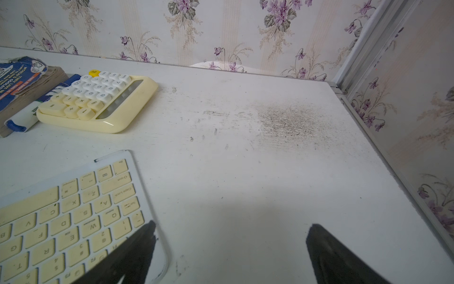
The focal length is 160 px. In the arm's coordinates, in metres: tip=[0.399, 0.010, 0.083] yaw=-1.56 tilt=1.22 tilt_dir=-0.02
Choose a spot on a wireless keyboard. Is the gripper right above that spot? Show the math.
Wireless keyboard: pixel (68, 219)
Going straight down, the gripper lands at: (222, 257)
Error right in the picture ≈ -0.153 m
Error up in the picture ≈ 0.025 m
Picture right, in the arm's axes = (cos(yaw), sin(yaw)) = (cos(-1.56), sin(-1.56)) = (0.011, -1.000)
Picture up, in the arm's axes = (-sin(yaw), cos(yaw)) = (1.000, 0.011)
Move = error right · picture right + error up · picture up = -0.153 · (0.011, -1.000) + 0.025 · (1.000, 0.011) = (0.023, 0.153) m
Goal = tip + move = (0.399, 0.010) + (0.023, 0.153) = (0.422, 0.163) m
Distance to move = √(0.023² + 0.153²) = 0.155 m
Lined up (within 0.02 m)? 0.155 ≥ 0.02, so no
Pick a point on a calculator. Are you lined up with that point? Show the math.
Calculator: pixel (103, 99)
Going straight down, the gripper lands at: (222, 257)
Error right in the picture ≈ -0.192 m
Error up in the picture ≈ 0.179 m
Picture right, in the arm's axes = (cos(yaw), sin(yaw)) = (cos(-1.56), sin(-1.56)) = (0.011, -1.000)
Picture up, in the arm's axes = (-sin(yaw), cos(yaw)) = (1.000, 0.011)
Move = error right · picture right + error up · picture up = -0.192 · (0.011, -1.000) + 0.179 · (1.000, 0.011) = (0.177, 0.194) m
Goal = tip + move = (0.399, 0.010) + (0.177, 0.194) = (0.576, 0.204) m
Distance to move = √(0.177² + 0.194²) = 0.263 m
Lined up (within 0.02 m)? 0.263 ≥ 0.02, so no
